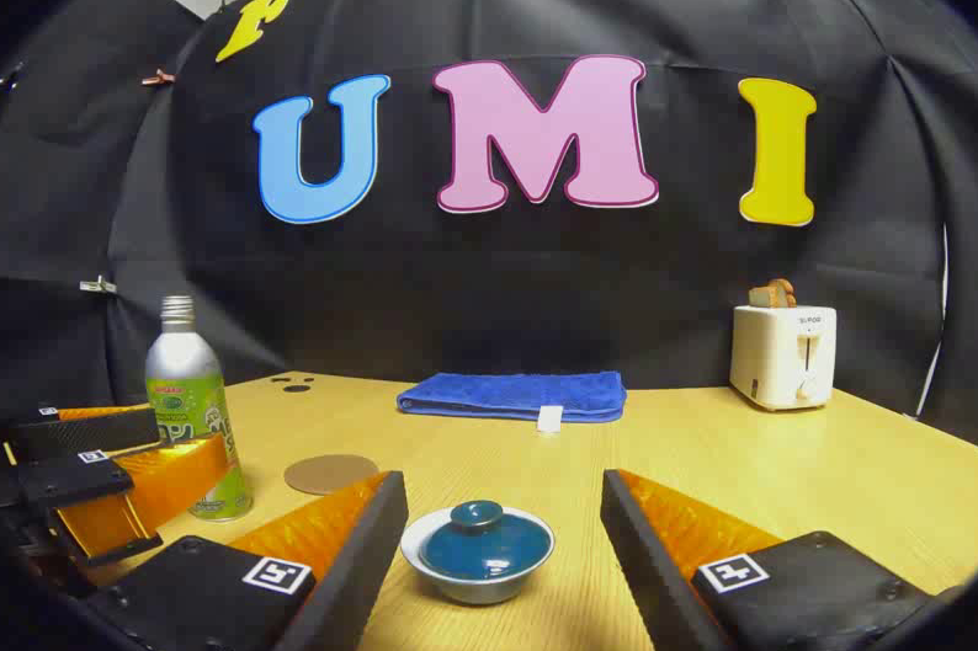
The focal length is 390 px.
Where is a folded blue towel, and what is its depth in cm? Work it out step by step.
Pixel: (515, 396)
Opposite edges: (397, 403), (625, 401)
Size in the image = sqrt((625 - 397)^2 + (403 - 401)^2) = 228 px
Actual size ≈ 36.6 cm
Depth = focal length * actual size / size in the image = 390 * 36.6 / 228 = 62.6 cm
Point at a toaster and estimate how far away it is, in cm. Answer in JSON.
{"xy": [782, 356], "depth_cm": 45.8}
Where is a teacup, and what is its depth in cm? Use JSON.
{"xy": [477, 555], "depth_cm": 15.3}
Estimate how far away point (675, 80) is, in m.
0.543
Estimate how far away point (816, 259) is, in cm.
56.5
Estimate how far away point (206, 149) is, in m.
0.710
